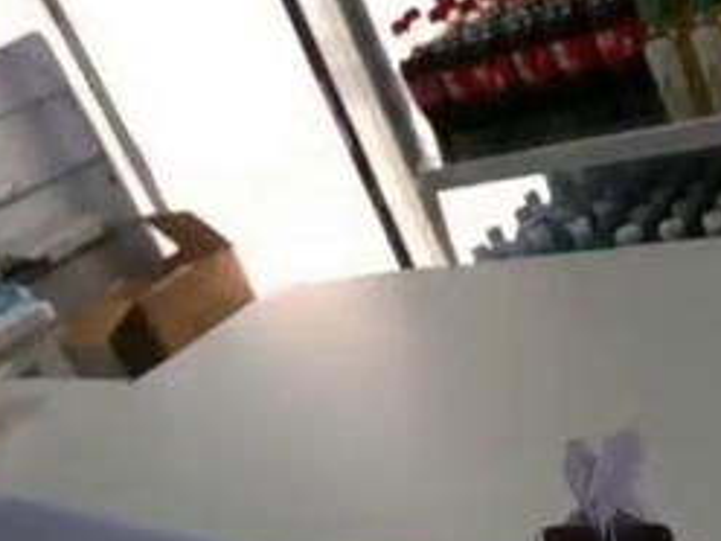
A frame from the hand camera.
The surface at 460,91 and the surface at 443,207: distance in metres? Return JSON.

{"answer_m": 1.08}

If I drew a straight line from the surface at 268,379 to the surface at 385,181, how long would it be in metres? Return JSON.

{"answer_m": 0.83}

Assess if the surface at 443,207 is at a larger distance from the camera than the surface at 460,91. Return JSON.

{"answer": true}

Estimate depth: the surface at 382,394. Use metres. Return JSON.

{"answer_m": 0.67}

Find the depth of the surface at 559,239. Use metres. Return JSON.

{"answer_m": 1.54}

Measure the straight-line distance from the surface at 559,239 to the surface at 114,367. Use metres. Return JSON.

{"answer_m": 1.87}

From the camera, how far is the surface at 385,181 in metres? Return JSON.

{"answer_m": 1.60}

